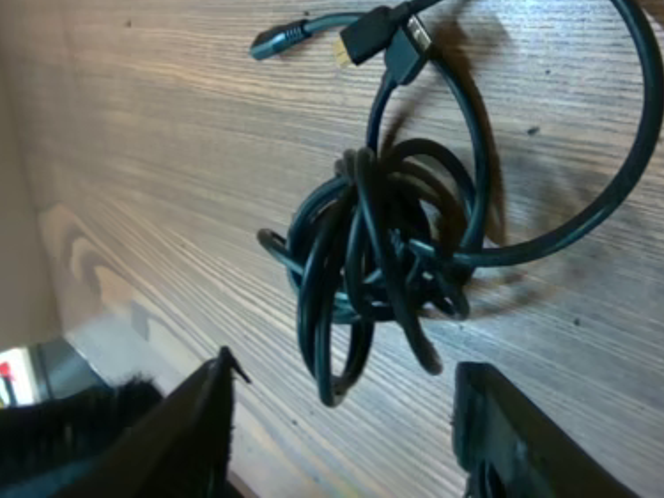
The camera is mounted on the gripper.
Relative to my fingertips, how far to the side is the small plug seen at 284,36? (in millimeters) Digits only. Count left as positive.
+35
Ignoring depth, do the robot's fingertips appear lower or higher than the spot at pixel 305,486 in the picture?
higher
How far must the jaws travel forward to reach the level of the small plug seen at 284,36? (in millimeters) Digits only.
213
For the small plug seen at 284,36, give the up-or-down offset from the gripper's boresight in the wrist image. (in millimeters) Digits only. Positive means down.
-17
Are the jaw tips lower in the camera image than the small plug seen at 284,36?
yes
